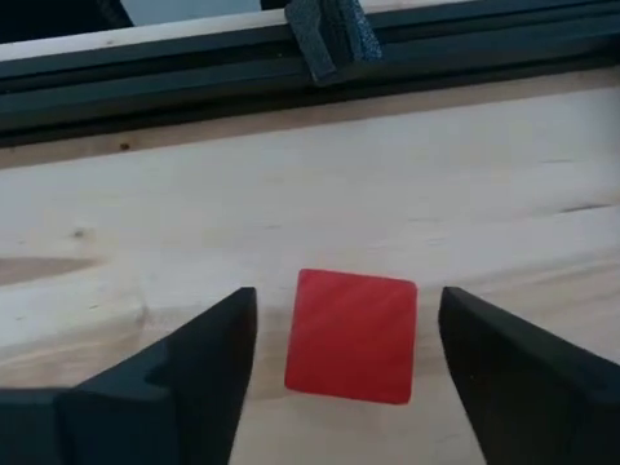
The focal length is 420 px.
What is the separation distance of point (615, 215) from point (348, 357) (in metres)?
0.106

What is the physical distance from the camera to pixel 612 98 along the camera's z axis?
0.151m

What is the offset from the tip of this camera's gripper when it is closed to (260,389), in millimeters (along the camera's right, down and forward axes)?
(-26, 28, 18)

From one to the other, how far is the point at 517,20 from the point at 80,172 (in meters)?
0.162

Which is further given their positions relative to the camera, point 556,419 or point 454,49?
point 454,49

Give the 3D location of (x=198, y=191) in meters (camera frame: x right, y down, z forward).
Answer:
(-0.039, -0.014, 0.145)

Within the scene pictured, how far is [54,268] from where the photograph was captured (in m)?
0.138

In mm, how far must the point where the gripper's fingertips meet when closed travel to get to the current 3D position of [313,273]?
13

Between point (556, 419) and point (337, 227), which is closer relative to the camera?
point (556, 419)

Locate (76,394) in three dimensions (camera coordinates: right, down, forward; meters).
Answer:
(-0.021, 0.014, 0.037)

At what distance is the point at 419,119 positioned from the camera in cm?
15.1

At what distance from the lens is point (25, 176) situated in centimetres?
14.8

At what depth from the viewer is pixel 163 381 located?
0.059 metres

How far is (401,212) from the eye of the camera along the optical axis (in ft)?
0.464

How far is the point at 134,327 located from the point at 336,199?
7.8 cm

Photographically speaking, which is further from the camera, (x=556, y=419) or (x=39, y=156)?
(x=39, y=156)

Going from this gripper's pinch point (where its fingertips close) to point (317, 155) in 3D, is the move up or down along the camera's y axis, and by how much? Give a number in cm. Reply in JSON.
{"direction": "up", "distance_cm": 4.7}

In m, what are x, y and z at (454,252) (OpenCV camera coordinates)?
(0.047, 0.007, 0.137)

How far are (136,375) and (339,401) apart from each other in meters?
0.079

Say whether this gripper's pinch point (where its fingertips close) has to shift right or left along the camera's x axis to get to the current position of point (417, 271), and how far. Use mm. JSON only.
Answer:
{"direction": "right", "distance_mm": 24}

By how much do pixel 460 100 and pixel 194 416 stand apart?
138 millimetres

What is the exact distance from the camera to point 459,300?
0.096m

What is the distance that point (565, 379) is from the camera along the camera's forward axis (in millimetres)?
61

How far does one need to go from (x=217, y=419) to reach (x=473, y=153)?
0.395ft

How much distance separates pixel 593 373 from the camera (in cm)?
6.3
